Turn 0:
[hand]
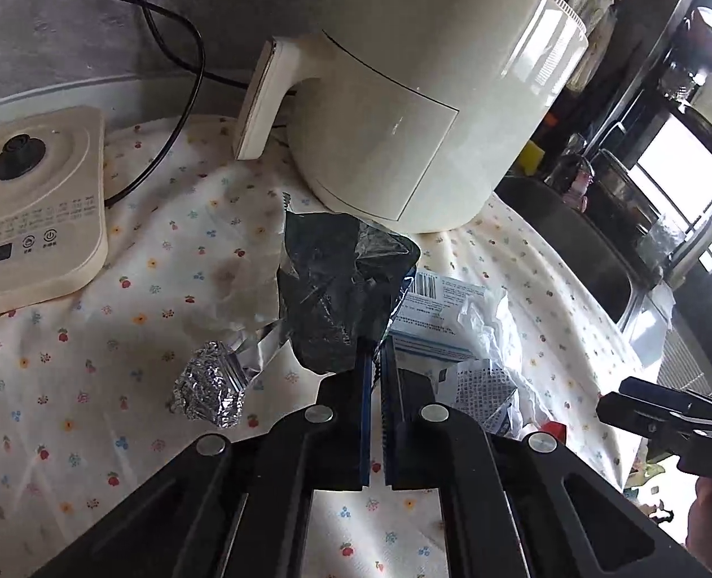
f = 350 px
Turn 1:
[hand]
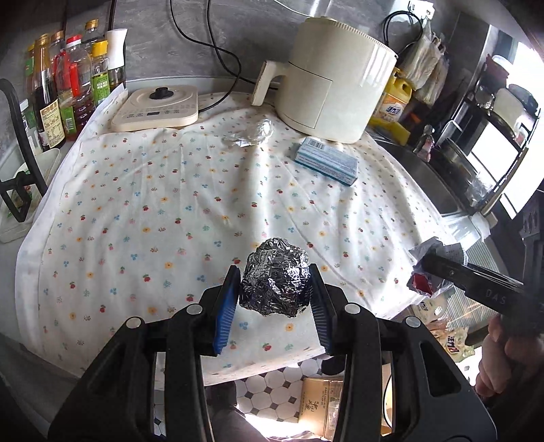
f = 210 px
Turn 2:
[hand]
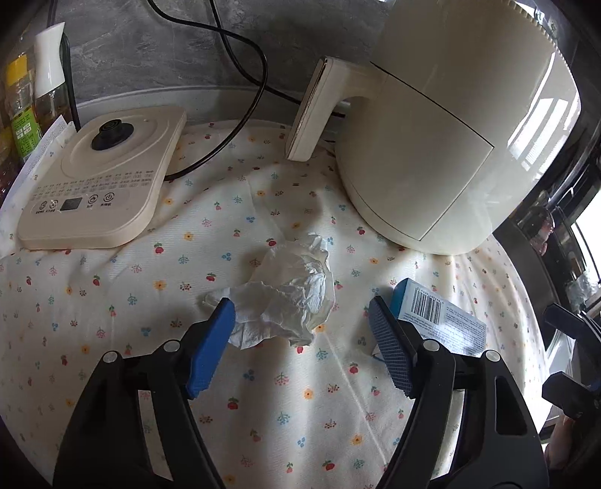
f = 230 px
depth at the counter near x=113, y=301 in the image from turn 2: 12 cm
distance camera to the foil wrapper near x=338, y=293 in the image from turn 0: 12 cm
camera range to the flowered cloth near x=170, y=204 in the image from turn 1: 22 cm
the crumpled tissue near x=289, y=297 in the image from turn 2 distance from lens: 12 cm
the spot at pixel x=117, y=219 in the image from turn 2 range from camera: 13 cm
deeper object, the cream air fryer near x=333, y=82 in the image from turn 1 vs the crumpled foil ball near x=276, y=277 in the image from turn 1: the cream air fryer
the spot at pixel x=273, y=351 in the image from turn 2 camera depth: 13 cm
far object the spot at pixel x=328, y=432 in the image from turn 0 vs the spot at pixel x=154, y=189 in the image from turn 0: the spot at pixel x=154, y=189 in the image from turn 0
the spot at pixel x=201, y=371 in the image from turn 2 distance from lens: 7 cm
